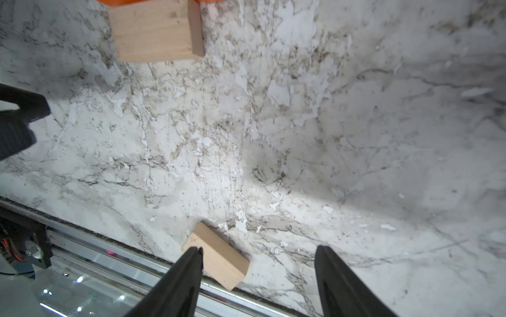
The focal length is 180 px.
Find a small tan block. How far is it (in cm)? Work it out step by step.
Pixel: (225, 264)
Edge pixels: (190, 235), (242, 279)
Apparent size = sqrt((242 - 190)^2 + (279 - 235)^2) = 68 px
Actual size ≈ 5.7 cm
Depth = focal length * actual size / apparent size = 180 * 5.7 / 68 = 15.1 cm
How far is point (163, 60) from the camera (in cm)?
12.1
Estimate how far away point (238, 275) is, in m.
0.15
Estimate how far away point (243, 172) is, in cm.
13.8
